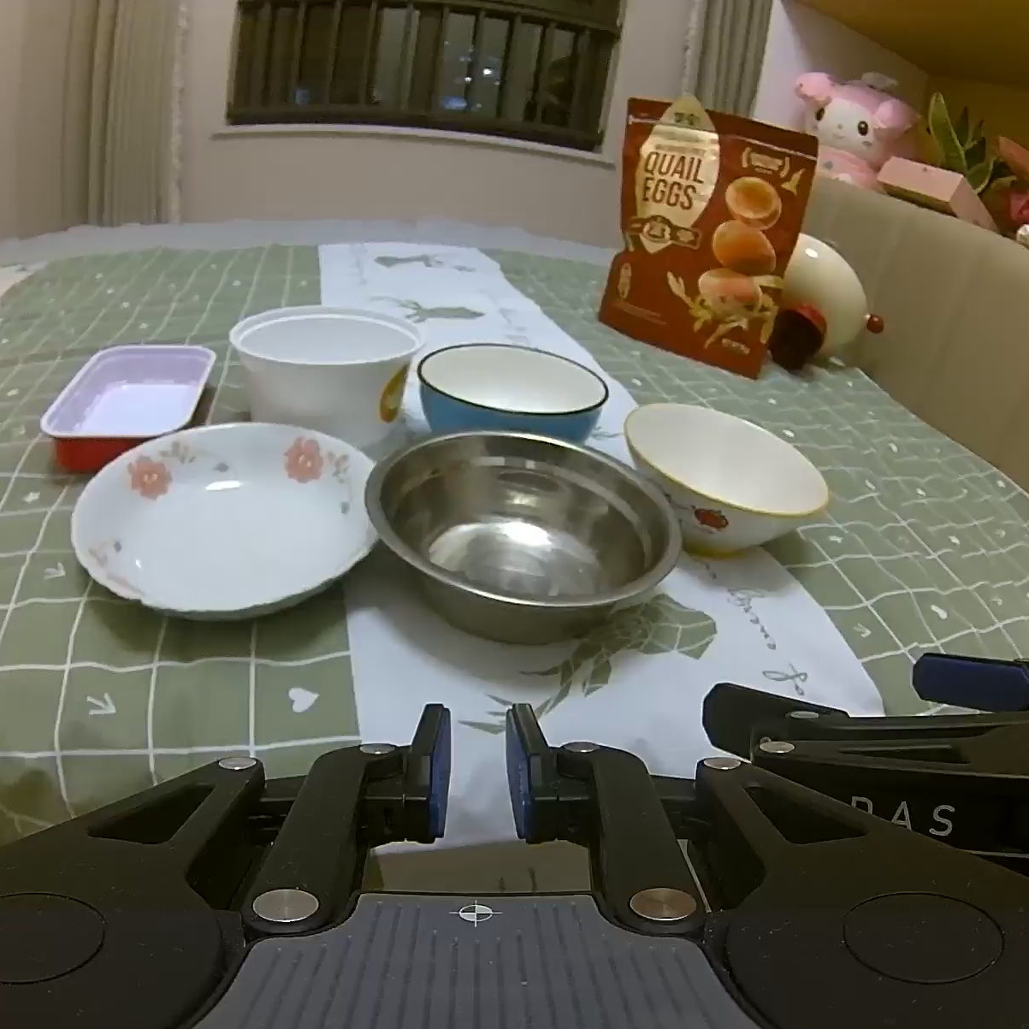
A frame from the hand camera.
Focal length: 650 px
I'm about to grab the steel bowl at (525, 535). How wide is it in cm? 15.6
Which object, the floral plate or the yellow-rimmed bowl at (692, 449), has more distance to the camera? yellow-rimmed bowl
